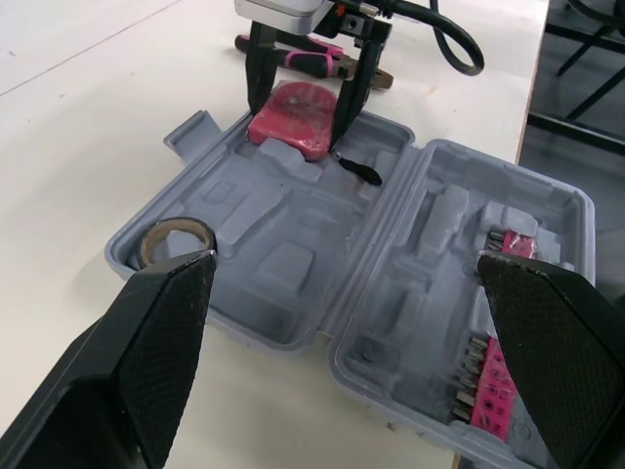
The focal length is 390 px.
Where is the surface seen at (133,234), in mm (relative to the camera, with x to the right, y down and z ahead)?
(-97, 0, 211)

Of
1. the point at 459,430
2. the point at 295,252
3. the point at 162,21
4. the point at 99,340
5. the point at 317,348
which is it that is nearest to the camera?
the point at 99,340

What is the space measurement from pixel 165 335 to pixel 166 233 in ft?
0.53

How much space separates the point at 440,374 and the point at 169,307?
15.9cm

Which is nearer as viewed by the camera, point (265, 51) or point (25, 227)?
point (25, 227)

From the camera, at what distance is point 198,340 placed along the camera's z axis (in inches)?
3.41

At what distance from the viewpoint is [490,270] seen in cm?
9.7

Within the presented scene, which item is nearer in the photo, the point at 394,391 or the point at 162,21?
the point at 394,391

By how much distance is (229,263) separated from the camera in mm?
212

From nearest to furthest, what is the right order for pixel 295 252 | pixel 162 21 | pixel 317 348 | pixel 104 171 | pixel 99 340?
pixel 99 340 < pixel 317 348 < pixel 295 252 < pixel 104 171 < pixel 162 21

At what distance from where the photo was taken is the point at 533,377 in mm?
77

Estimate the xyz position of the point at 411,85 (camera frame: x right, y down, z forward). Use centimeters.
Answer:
(9.6, -14.1, 36.7)

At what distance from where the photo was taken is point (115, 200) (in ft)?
0.80

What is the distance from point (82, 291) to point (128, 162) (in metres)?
0.10

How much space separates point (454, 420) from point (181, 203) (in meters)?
0.18

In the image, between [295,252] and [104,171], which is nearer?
[295,252]

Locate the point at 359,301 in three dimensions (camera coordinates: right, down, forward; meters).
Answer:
(0.025, 0.034, 0.196)

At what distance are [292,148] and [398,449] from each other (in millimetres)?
191

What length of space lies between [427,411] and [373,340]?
1.57 inches

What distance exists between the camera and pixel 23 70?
0.32 m

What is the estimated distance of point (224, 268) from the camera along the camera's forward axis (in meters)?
0.21

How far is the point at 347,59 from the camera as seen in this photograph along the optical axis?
14.29 inches

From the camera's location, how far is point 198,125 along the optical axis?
0.839 ft
